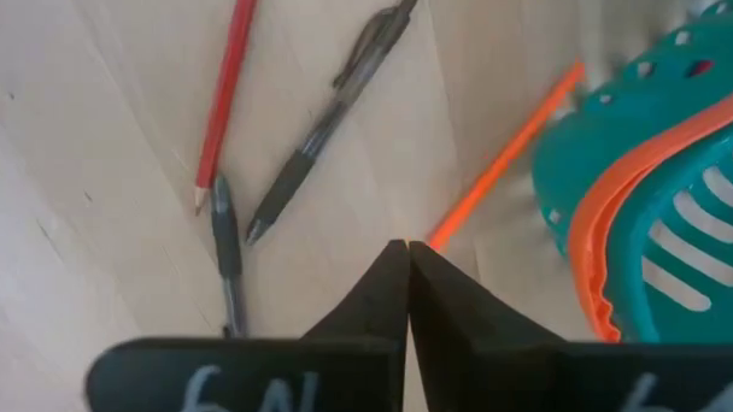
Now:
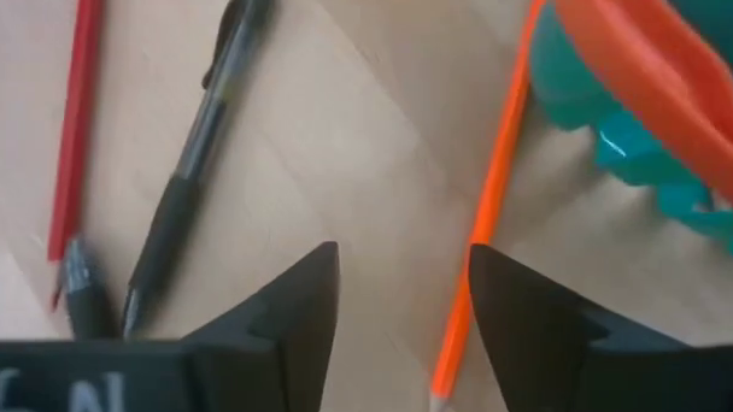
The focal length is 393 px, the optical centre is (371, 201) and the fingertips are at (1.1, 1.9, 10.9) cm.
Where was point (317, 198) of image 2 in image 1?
[381, 183]
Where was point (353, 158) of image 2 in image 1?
[411, 163]
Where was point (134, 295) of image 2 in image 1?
[258, 224]
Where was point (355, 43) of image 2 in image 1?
[445, 81]
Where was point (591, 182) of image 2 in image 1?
[534, 209]
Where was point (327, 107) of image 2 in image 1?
[408, 124]
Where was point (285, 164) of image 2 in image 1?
[368, 156]
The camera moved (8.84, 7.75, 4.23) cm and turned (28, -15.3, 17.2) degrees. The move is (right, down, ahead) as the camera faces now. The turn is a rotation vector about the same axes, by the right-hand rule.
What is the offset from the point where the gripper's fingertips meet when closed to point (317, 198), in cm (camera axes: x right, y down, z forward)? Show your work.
Same point in image 1: (381, 183)
Lens distortion: small
With the camera's turn undone = (381, 183) rotated by (-28, 15.3, -17.2) degrees = (522, 369)
Shift in x = 522 − 317 = 205 px
Pixels from centre = 522 − 371 = 151 px
Depth = (focal length × move right − pixels from centre × move ahead) / shift = (393 × 8.84 − 151 × 4.23) / 205 = (3474.12 − 638.73) / 205 = 2835.39 / 205 = 13.8 cm
Right of the camera = (x − centre x) × depth / focal length = (317 − 371) × 13.8 / 393 = -1.9 cm
Down from the camera = (y − centre y) × depth / focal length = (198 − 201) × 13.8 / 393 = -0.1 cm
From the fingertips = (right, down, depth) − fingertips = (-1.9, -0.1, 13.8) − (1.1, 1.9, 10.9) = (-3.0, -2.0, 2.9) cm
If I closed now, would that point be between the fingertips? no
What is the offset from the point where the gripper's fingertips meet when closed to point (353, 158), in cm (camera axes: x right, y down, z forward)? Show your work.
Same point in image 1: (411, 163)
Lens distortion: small
With the camera's turn undone = (411, 163) rotated by (-28, 15.3, -17.2) degrees = (547, 336)
Shift in x = 547 − 353 = 194 px
Pixels from centre = 547 − 371 = 176 px
Depth = (focal length × move right − pixels from centre × move ahead) / shift = (393 × 8.84 − 176 × 4.23) / 194 = (3474.12 − 744.48) / 194 = 2729.64 / 194 = 14.1 cm
Right of the camera = (x − centre x) × depth / focal length = (353 − 371) × 14.1 / 393 = -0.6 cm
Down from the camera = (y − centre y) × depth / focal length = (158 − 201) × 14.1 / 393 = -1.5 cm
From the fingertips = (right, down, depth) − fingertips = (-0.6, -1.5, 14.1) − (1.1, 1.9, 10.9) = (-1.7, -3.4, 3.2) cm
If I closed now, would that point be between the fingertips? no
